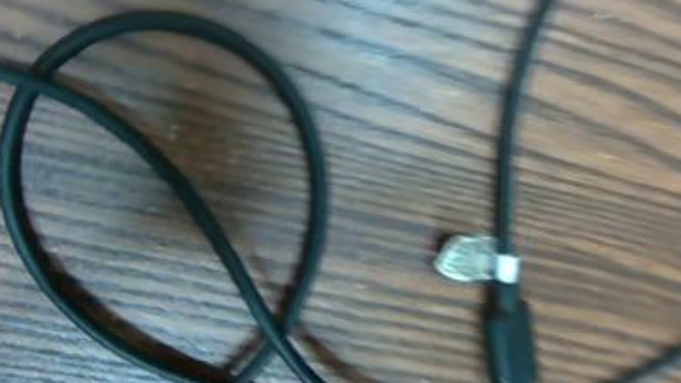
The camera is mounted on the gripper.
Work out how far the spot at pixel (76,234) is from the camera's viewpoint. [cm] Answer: 12.2 centimeters
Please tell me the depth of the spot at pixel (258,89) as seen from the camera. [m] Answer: 0.124 meters
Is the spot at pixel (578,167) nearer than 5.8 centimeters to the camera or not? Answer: Nope
